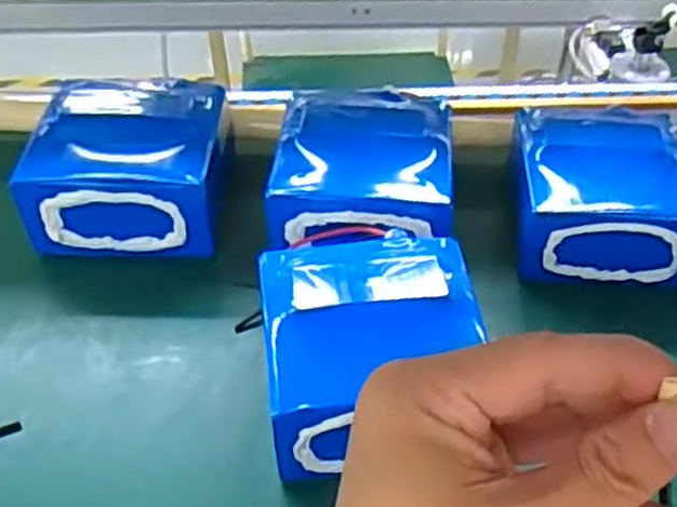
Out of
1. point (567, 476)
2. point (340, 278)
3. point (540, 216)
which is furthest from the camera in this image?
point (540, 216)

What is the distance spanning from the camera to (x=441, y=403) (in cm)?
20.4

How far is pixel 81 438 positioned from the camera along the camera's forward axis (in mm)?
550

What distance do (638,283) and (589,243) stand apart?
62mm

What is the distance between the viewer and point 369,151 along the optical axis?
664mm

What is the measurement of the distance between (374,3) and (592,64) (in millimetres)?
371

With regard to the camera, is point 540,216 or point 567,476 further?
point 540,216

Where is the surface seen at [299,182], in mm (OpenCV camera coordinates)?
(-27, -50, 622)

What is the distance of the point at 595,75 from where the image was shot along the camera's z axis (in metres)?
1.339

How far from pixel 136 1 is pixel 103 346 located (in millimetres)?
1014

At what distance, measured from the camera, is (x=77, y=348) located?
607 mm

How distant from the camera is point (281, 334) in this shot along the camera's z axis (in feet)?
1.684

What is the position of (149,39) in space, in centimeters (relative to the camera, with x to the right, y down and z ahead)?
(-32.1, -36.3, 153.8)

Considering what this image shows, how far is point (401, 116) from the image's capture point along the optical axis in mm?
672

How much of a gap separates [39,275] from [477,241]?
361 millimetres

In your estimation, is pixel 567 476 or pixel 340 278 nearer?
pixel 567 476

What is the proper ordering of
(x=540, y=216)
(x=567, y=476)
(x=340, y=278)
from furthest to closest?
(x=540, y=216) → (x=340, y=278) → (x=567, y=476)

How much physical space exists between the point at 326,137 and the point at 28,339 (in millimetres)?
269

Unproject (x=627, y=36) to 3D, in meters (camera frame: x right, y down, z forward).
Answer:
(0.465, -0.342, 1.315)

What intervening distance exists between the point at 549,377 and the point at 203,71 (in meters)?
1.405

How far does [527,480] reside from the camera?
19.4cm

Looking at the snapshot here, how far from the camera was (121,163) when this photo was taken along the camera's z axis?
0.638 meters
